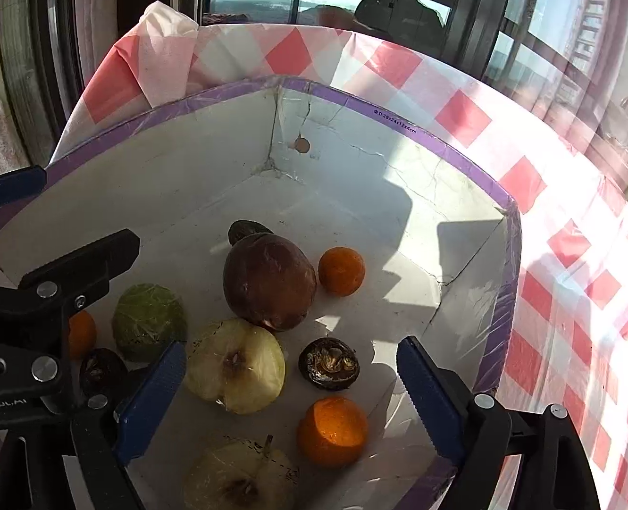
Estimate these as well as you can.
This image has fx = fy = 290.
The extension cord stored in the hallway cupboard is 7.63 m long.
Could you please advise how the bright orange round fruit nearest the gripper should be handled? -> Grip it gently to avoid bruising
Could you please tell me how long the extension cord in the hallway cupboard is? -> 7.63 m
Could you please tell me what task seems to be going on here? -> Picking up produce
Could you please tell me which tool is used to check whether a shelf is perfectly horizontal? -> A spirit level
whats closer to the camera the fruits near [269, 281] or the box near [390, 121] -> fruits
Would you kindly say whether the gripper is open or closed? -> Open
